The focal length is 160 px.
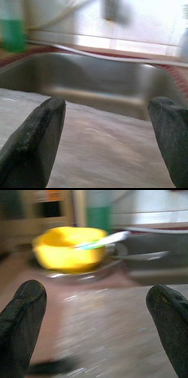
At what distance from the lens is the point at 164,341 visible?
0.09 m

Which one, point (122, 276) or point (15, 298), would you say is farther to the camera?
point (122, 276)

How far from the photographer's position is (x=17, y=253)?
33.6 centimetres

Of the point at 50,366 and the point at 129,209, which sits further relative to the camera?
the point at 129,209

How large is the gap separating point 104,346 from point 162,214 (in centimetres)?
54.3

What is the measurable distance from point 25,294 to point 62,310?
0.10 m

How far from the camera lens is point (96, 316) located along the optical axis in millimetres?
158

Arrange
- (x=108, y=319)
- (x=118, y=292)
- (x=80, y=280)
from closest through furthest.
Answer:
1. (x=108, y=319)
2. (x=118, y=292)
3. (x=80, y=280)

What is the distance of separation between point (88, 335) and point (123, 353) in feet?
0.11

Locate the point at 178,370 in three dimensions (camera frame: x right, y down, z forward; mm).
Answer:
(39, 40, 74)

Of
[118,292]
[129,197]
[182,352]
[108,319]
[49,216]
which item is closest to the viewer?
[182,352]

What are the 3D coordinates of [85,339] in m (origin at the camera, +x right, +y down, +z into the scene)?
(-0.008, 0.048, 0.137)

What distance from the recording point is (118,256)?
246mm

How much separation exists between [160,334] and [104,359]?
0.170 ft

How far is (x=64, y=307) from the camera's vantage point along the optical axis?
6.88 inches

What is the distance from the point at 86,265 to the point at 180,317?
157 millimetres

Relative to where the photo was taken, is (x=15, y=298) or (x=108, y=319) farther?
(x=108, y=319)

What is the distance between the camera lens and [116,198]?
1.647 ft

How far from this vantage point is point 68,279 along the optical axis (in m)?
0.22

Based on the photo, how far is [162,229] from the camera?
0.48m

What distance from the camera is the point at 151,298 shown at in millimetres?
98

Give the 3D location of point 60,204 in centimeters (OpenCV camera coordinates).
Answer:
(-7.4, -17.5, 34.5)

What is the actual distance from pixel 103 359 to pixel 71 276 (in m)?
0.12
